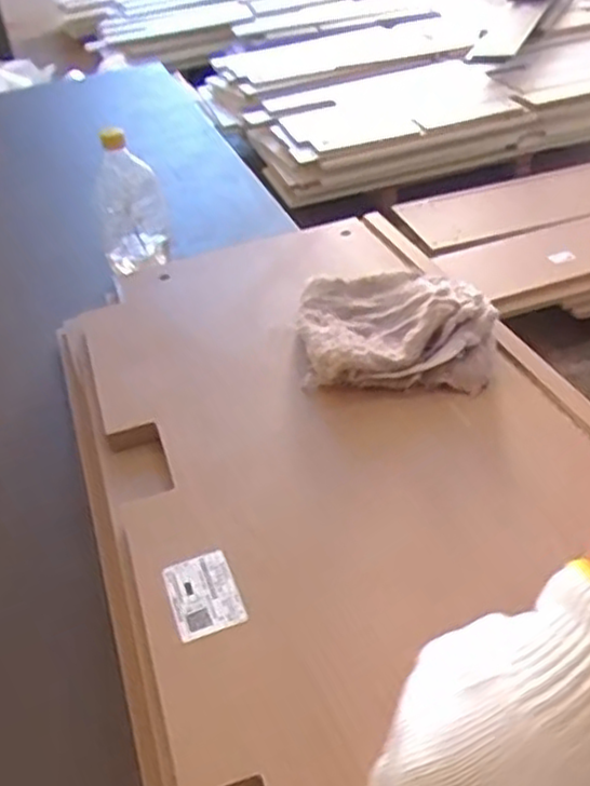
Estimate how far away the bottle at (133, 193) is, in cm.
101.7
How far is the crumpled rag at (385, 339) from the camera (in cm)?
66.2
